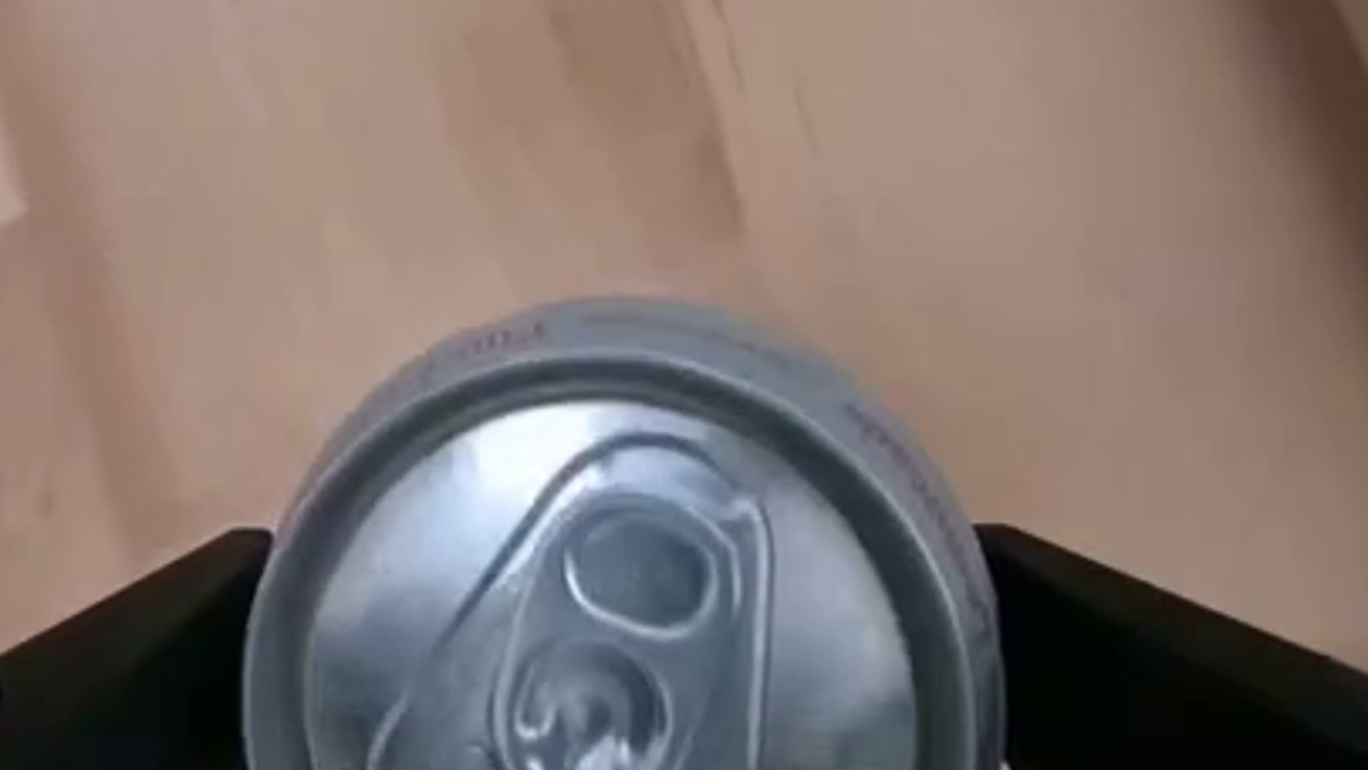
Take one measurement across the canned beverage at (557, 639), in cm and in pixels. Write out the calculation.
Real size ≈ 5.7 cm
Edges: (251, 639), (994, 639)
Size in pixels = 994 - 251 = 743 px
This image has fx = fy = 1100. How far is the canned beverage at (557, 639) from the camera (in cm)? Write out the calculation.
Depth = focal length · real size / size in pixels = 1100 · 5.7 / 743 = 8.4 cm
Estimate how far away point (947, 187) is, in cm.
19.2
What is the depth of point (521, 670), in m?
0.082
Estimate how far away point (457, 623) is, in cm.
8.3
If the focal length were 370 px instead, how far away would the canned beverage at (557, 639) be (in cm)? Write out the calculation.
Depth = focal length · real size / size in pixels = 370 · 5.7 / 743 = 2.8 cm
